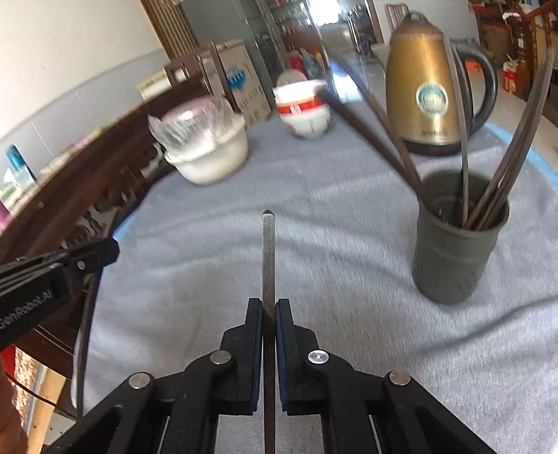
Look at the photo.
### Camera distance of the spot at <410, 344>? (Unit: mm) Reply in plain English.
The spot at <410, 344> is at a depth of 196 mm.

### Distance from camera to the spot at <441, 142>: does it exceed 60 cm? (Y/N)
N.

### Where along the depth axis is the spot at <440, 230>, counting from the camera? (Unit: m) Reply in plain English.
The distance from the camera to the spot at <440, 230> is 0.160 m.

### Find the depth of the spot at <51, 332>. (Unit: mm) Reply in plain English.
The spot at <51, 332> appears at a camera distance of 346 mm.

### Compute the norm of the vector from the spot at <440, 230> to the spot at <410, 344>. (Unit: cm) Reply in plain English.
The spot at <410, 344> lies at a distance from the spot at <440, 230> of about 10.7 cm.

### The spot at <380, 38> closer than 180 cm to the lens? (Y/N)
N.

